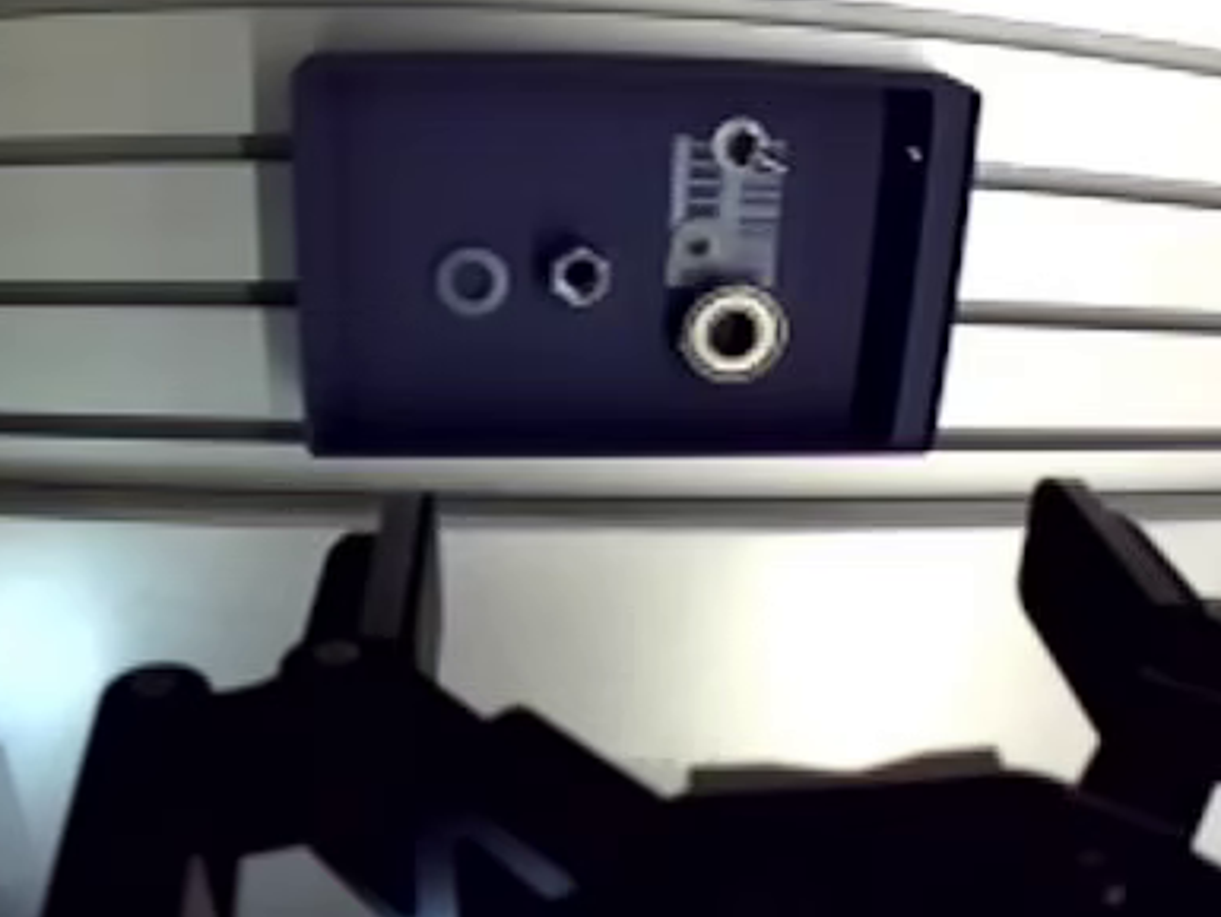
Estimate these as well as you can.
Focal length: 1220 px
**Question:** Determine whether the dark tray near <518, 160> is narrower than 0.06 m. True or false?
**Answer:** False.

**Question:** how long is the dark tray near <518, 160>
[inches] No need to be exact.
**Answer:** Approximately 8 in.

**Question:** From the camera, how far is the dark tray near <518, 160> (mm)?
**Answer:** Approximately 378 mm.

